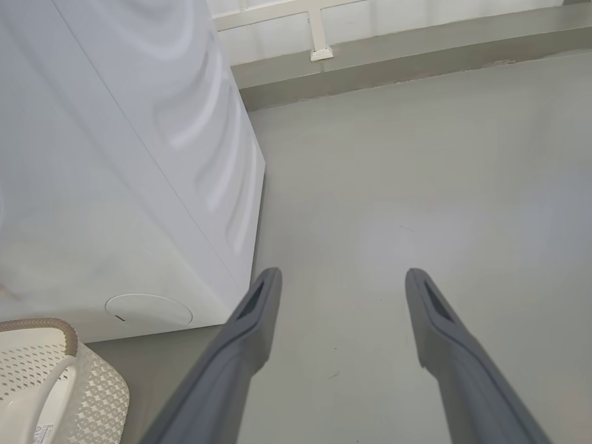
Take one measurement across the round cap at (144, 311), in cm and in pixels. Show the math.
Real size: about 10.5 cm
Endpoints: (105, 305), (191, 318)
Apparent size = sqrt((191 - 105)^2 + (318 - 305)^2) = 87 px
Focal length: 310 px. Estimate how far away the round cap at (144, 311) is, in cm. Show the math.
Depth = focal length * real size / apparent size = 310 * 10.5 / 87 = 37.4 cm
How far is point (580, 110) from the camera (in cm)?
64.0
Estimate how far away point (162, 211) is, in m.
0.298
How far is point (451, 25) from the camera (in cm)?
91.6
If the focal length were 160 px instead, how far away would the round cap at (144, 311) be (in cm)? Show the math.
Depth = focal length * real size / apparent size = 160 * 10.5 / 87 = 19.3 cm
